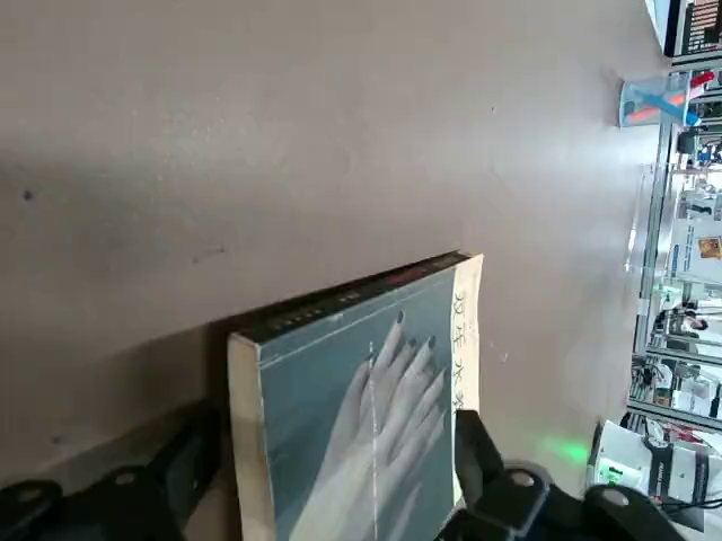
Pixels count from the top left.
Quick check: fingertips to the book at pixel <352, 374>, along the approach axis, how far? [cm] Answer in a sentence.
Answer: Depth-wise, along the approach, the book at pixel <352, 374> lies in front of the fingers by 2 cm.
